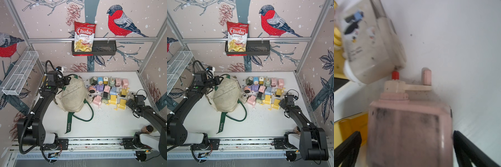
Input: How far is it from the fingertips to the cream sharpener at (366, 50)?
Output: The distance separating the cream sharpener at (366, 50) from the fingertips is 9.7 centimetres.
